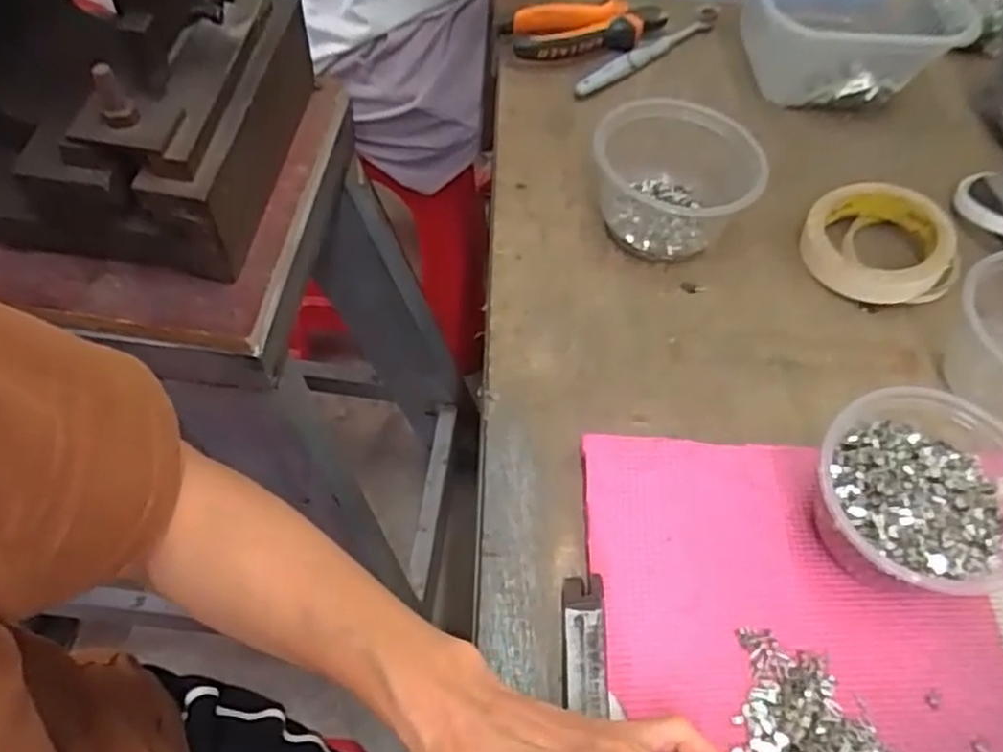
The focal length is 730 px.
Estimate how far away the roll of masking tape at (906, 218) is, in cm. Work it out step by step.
Edge pixels: (798, 243), (957, 243)
Actual size ~ 11.4 cm
Size in the image = 957 - 798 = 159 px
Distance from the camera = focal length * actual size / size in the image = 730 * 11.4 / 159 = 52.3 cm
